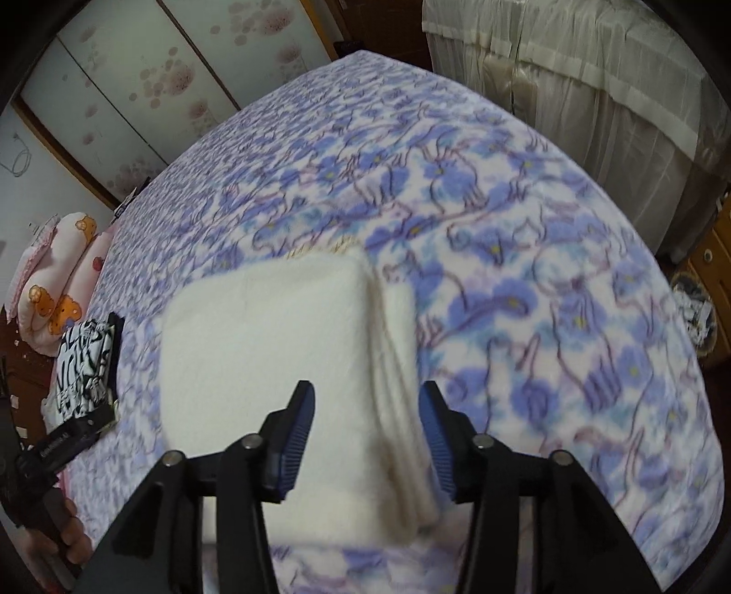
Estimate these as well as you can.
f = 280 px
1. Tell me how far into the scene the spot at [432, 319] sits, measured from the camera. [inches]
Approximately 10.1 inches.
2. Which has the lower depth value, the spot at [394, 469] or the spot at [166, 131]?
The closer one is the spot at [394, 469].
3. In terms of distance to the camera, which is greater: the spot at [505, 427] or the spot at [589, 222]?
The spot at [589, 222] lies farther out.
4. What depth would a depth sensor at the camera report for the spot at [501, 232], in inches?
Its depth is about 10.3 inches.
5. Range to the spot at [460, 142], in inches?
It's 12.9 inches away.
